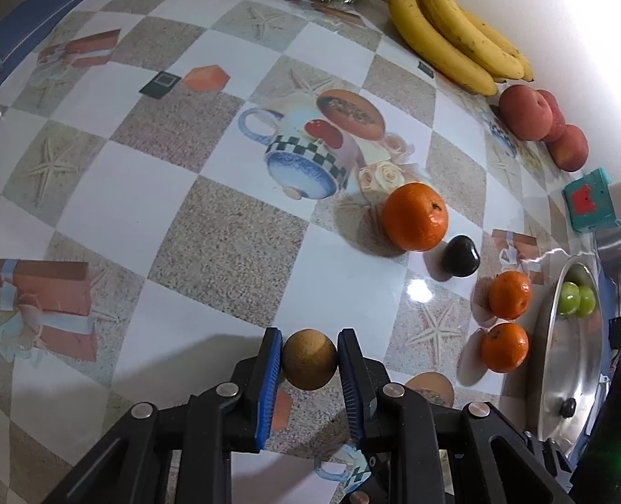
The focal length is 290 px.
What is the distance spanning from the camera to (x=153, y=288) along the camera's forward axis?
121 millimetres

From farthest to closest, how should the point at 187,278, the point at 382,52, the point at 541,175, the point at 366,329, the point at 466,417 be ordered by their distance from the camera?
the point at 541,175 → the point at 382,52 → the point at 366,329 → the point at 187,278 → the point at 466,417

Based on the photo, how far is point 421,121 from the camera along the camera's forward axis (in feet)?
0.658

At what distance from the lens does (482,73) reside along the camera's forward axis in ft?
0.732

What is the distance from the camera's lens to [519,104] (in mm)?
229

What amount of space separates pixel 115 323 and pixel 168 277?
37mm

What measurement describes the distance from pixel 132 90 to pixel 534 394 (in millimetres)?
389

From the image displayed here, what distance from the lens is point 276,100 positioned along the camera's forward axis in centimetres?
16.6

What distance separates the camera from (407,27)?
0.212 meters

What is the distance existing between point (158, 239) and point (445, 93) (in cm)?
27.3

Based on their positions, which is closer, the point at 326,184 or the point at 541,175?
the point at 326,184

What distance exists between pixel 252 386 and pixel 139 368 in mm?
74

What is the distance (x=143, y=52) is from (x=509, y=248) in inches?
13.19

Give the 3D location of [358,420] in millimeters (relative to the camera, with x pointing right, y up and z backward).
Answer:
(14, -47, -69)

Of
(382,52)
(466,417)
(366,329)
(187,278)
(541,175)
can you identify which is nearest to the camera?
(466,417)

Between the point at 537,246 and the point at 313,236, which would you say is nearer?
the point at 313,236

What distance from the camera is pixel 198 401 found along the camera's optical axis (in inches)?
2.66

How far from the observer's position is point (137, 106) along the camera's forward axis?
0.137 meters

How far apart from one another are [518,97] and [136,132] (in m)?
0.371

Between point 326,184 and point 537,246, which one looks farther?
point 537,246

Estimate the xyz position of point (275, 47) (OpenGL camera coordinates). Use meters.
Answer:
(-0.026, 0.157, -0.177)

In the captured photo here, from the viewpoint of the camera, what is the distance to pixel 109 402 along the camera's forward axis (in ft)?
0.328

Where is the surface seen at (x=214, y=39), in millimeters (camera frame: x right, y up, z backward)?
(-72, 163, -163)
